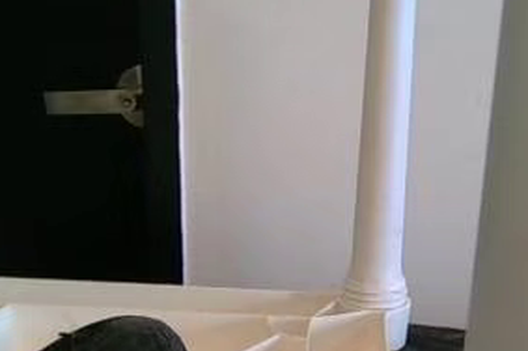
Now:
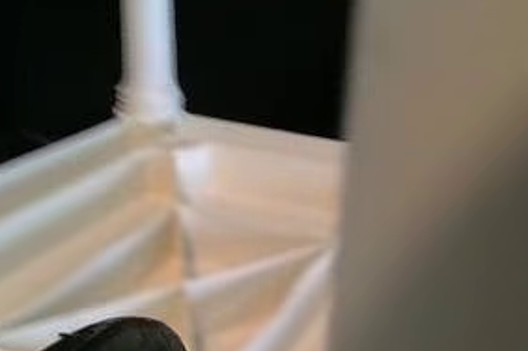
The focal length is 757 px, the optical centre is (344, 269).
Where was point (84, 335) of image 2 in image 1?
on the gripper
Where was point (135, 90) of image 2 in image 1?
out of view
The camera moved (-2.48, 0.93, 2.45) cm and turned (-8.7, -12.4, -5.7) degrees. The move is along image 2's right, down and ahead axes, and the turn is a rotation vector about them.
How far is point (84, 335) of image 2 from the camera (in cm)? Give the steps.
Match in image 1: it moves with the camera, so can't triangulate
Depth ≈ 8.6 cm
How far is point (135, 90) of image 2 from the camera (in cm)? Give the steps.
Match in image 1: out of view, so can't triangulate
Depth ≈ 53.4 cm
